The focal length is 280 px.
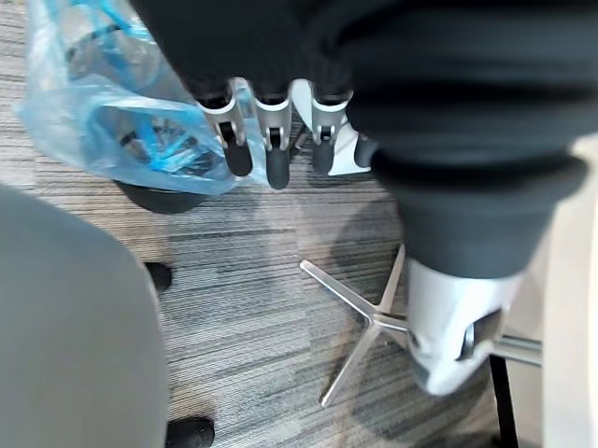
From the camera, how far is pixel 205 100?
11.1 centimetres

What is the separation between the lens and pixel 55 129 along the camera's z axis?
214 mm

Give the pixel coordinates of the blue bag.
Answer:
[103, 112]

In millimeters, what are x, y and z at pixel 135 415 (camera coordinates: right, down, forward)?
(-68, 73, 110)

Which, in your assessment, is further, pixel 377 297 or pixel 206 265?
pixel 377 297

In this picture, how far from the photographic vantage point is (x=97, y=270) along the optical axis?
0.13m

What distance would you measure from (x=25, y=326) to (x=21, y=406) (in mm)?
25

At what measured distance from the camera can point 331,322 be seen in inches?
26.75

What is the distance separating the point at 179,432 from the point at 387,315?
18.61 inches

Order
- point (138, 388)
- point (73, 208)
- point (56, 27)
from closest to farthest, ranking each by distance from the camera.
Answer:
point (138, 388) → point (56, 27) → point (73, 208)

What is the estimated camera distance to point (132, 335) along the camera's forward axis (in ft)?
0.41

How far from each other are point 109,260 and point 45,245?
1.07 inches

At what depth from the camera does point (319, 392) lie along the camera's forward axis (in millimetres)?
647

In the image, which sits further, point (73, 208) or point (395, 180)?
point (73, 208)

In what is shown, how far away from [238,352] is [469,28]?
0.63 meters

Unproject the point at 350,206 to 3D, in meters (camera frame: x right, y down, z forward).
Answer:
(0.113, -0.066, 0.745)

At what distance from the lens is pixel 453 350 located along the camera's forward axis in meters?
0.06

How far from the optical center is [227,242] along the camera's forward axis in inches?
23.29
